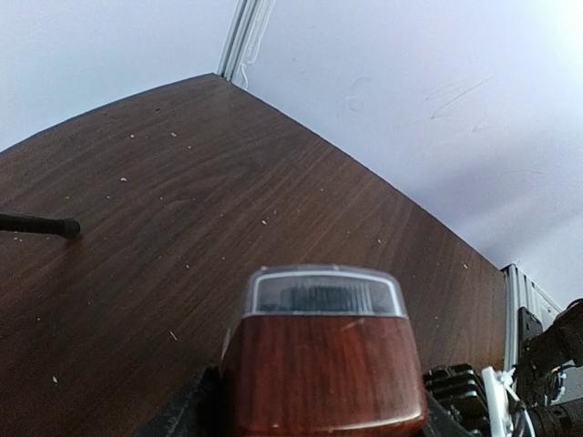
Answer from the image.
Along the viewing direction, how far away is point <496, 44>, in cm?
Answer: 35.4 cm.
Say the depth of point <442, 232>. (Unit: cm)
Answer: 48.3 cm.
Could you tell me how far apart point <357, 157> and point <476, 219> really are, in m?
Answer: 0.265 m.
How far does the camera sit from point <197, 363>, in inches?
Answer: 8.7 in.
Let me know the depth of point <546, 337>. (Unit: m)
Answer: 0.325 m.
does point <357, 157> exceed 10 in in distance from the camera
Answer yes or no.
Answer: Yes.
